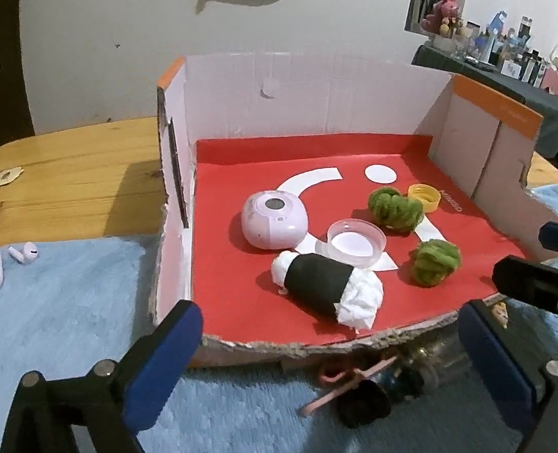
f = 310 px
- Could you estimate how far the spot at (513, 73) is from the camera?
A: 1894 mm
B: 969 mm
- B
- closer to camera: the spot at (339, 117) or the spot at (321, 263)?
A: the spot at (339, 117)
B: the spot at (321, 263)
- B
- Work out how far the spot at (284, 30) is from the camera's viewpoint.
A: 1073 mm
B: 494 mm
C: 227 mm
- A
- is the spot at (351, 21) closer than 700 mm to the camera
A: Yes
B: No
- B
- Work out which of the spot at (465, 331) and the spot at (398, 53) is closer to the camera.
A: the spot at (465, 331)
B: the spot at (398, 53)
- A
